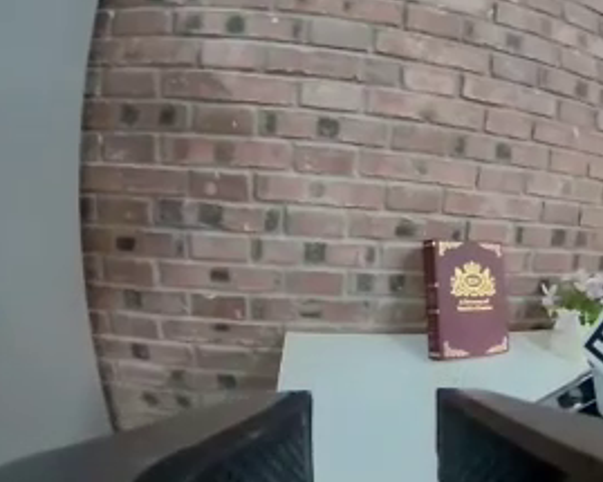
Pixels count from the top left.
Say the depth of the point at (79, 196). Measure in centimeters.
62.3 cm.
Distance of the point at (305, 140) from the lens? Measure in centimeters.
59.6 cm.
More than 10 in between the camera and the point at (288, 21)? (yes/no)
Yes.
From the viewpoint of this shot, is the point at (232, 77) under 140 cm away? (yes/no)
Yes.
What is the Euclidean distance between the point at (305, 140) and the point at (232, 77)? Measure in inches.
6.9 in.
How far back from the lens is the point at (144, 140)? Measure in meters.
0.599 m.
